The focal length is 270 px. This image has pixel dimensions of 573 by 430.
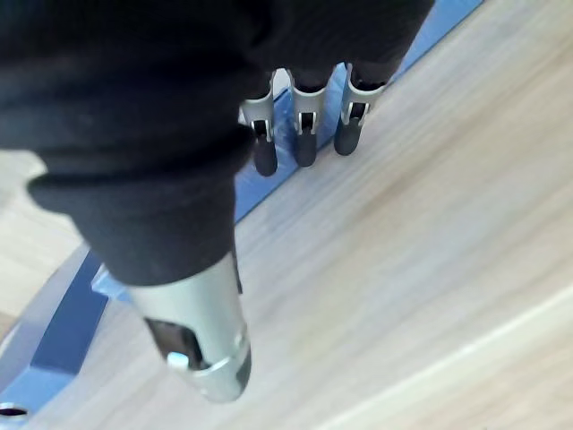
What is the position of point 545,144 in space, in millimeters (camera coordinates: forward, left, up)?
(76, -76, 23)

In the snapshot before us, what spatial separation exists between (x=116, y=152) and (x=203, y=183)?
14 mm

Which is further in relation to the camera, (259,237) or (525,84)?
(259,237)

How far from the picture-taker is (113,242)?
5.5 centimetres

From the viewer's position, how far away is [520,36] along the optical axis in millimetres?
94

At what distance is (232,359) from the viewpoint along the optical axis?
68mm

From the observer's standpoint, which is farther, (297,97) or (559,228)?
(297,97)

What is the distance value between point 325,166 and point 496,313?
0.125m

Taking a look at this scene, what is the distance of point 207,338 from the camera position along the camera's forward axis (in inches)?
2.57

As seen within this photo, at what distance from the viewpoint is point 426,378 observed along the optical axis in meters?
0.068

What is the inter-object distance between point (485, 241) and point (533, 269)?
0.041 ft

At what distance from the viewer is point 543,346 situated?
0.061 meters

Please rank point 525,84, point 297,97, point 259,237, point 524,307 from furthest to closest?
point 259,237, point 297,97, point 525,84, point 524,307

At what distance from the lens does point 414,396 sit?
0.069 meters

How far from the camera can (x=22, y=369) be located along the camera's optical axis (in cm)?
22.2

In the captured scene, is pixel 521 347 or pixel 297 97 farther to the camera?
pixel 297 97

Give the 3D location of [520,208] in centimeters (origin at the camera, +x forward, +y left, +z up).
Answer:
(7.1, -6.4, 0.5)

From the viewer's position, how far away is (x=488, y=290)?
6.7cm

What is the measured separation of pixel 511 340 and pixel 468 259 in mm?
21

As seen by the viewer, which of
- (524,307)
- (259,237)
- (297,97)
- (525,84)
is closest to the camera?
(524,307)

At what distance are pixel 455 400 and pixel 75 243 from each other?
19.98 inches

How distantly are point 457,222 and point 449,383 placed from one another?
0.145 feet

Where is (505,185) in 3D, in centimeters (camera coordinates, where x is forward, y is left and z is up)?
(7.7, -6.5, 1.1)
